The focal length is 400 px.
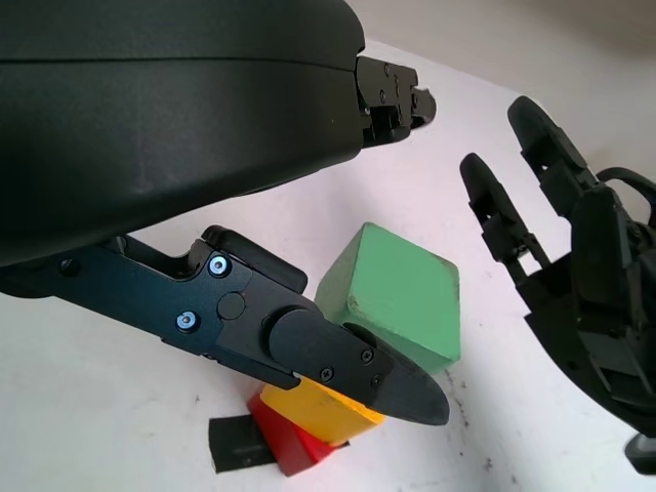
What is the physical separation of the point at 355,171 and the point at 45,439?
32.0 cm

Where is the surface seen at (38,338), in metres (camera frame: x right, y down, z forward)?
(-0.153, 0.051, 0.212)

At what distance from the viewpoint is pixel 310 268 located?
0.318 metres

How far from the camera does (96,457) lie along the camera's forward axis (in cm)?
19.6

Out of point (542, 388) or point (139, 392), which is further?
point (542, 388)

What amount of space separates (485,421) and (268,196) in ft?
0.818

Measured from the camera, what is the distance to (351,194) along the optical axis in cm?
38.8

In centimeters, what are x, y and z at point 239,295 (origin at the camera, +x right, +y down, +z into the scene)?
(-1.8, 1.1, 8.5)

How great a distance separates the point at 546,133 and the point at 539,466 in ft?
0.875

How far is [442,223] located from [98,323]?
0.328 m

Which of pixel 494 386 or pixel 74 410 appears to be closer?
pixel 74 410

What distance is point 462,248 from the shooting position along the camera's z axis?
1.367ft

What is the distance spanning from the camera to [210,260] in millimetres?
82

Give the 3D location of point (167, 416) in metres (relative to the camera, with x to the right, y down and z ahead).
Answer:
(-0.087, 0.095, 0.219)

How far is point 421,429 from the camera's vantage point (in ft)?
0.931

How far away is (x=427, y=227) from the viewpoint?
0.413 meters

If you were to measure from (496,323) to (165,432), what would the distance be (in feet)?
0.975

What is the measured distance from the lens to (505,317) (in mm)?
389

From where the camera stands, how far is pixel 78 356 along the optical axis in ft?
0.708

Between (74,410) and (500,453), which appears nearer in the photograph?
(74,410)

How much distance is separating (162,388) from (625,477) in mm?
388
